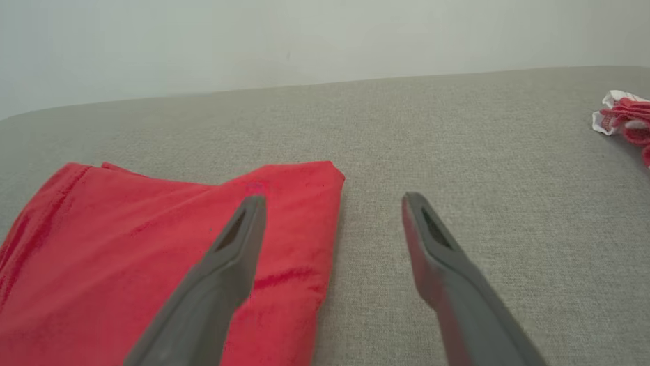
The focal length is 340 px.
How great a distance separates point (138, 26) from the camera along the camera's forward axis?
2.054 ft

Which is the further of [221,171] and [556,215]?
[221,171]

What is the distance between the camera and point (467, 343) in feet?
0.205

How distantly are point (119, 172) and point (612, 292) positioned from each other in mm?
336

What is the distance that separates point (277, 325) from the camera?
164mm

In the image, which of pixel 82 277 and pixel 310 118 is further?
pixel 310 118

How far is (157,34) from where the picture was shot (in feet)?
2.066

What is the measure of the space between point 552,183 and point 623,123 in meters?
0.090

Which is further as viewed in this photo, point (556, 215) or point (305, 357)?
point (556, 215)

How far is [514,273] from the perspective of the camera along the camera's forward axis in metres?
0.188

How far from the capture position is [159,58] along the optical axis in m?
0.656

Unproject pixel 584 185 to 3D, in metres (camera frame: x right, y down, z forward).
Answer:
(0.185, 0.001, 0.230)

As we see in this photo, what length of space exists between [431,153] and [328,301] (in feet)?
0.505

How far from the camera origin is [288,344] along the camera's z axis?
0.157 metres

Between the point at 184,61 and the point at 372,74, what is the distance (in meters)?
0.347

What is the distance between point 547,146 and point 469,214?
109 millimetres

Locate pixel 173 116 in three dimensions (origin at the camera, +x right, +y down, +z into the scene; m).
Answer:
(-0.180, -0.080, 0.419)

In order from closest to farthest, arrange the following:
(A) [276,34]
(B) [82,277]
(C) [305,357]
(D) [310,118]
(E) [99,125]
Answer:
(C) [305,357]
(B) [82,277]
(D) [310,118]
(E) [99,125]
(A) [276,34]

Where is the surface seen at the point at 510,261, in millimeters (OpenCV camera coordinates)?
(110, 47, 194)

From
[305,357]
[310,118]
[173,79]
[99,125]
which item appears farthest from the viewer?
[173,79]

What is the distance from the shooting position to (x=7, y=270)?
0.215 meters

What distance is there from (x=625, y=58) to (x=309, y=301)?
66.9 cm

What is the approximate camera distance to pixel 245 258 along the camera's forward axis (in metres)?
0.090
